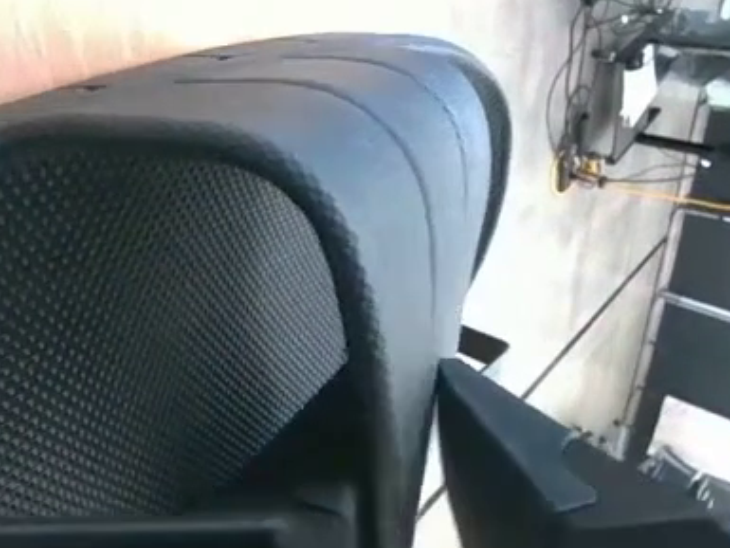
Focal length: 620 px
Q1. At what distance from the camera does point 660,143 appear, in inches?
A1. About 122.9 in.

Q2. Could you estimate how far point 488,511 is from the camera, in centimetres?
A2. About 8.1 cm.

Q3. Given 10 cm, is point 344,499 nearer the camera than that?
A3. Yes.

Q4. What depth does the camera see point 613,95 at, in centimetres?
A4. About 289.7 cm.

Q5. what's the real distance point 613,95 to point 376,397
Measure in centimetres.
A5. About 316.3 cm.

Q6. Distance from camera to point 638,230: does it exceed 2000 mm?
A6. Yes.

